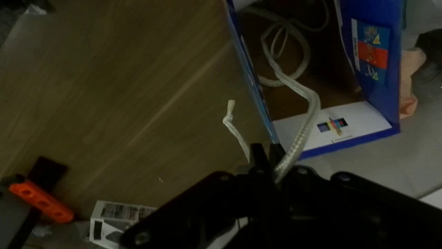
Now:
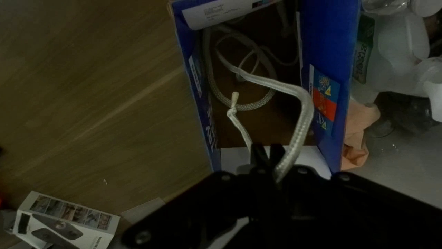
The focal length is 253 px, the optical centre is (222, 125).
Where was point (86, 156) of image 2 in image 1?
[140, 159]
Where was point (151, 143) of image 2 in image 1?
[196, 135]
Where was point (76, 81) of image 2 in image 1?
[120, 90]
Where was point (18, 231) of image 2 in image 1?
[94, 238]
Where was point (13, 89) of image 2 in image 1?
[68, 109]
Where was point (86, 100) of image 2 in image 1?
[132, 106]
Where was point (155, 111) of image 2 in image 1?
[196, 104]
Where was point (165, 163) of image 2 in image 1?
[212, 151]
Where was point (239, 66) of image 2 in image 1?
[270, 42]
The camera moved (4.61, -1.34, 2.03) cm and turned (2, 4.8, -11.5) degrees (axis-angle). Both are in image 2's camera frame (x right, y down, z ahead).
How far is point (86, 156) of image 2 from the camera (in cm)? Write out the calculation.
In image 1: (140, 159)
Lens distortion: small
With the camera's turn undone = (140, 159) rotated by (-2, -4.8, 11.5) degrees = (109, 149)
Disparity in x = 109 - 86 = 23 px
Pixels from centre = 109 - 222 = -113 px
Depth = (focal length * move right - pixels from centre * move ahead) / disparity = (253 * 4.61 - (-113) * 2.03) / 23 = (1166.33 - (-229.39)) / 23 = 1395.72 / 23 = 60.7 cm
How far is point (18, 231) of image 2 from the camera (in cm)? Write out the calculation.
In image 1: (94, 238)
Lens distortion: small
With the camera's turn undone = (94, 238) rotated by (-2, -4.8, 11.5) degrees = (41, 223)
Disparity in x = 41 - 18 = 23 px
Pixels from centre = 41 - 222 = -181 px
Depth = (focal length * move right - pixels from centre * move ahead) / disparity = (253 * 4.61 - (-181) * 2.03) / 23 = (1166.33 - (-367.43)) / 23 = 1533.76 / 23 = 66.7 cm
